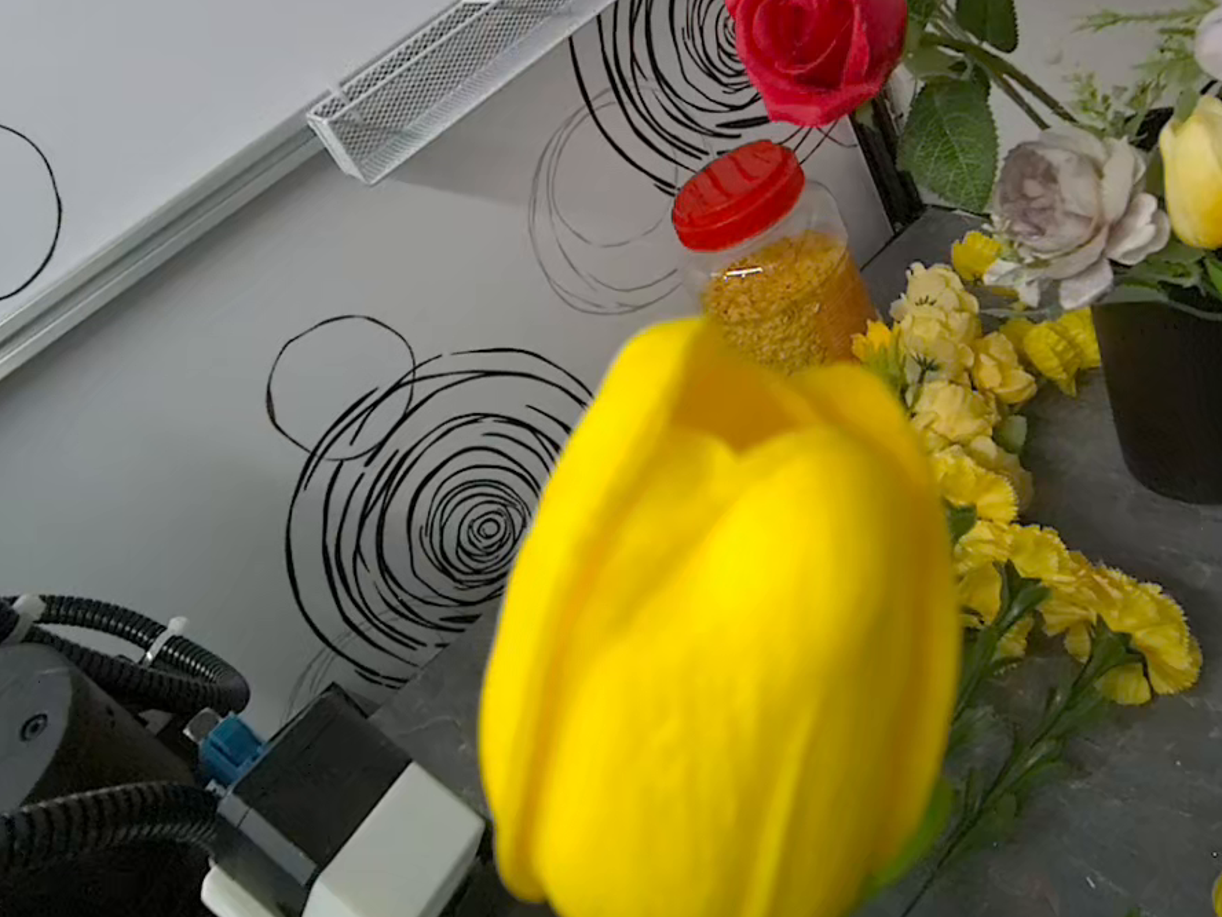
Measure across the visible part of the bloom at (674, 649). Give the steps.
Actual span ≈ 3.8 cm
Edges: (505, 599), (947, 730)
Span in pixels = √((947 − 505)² + (730 − 599)²) = 461 px
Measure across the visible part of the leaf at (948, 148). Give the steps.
Actual span ≈ 4.7 cm
Edges: (948, 79), (948, 203)
Span in pixels = 203 − 79 = 124 px
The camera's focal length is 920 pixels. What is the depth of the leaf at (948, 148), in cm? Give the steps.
Distance from the camera = focal length × actual span / span in pixels = 920 × 4.7 / 124 = 34.9 cm
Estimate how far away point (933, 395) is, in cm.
63.0
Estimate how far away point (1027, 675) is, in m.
0.528
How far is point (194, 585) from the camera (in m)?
0.756
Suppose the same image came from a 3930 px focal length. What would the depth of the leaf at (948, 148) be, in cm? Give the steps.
Distance from the camera = focal length × actual span / span in pixels = 3930 × 4.7 / 124 = 149.0 cm
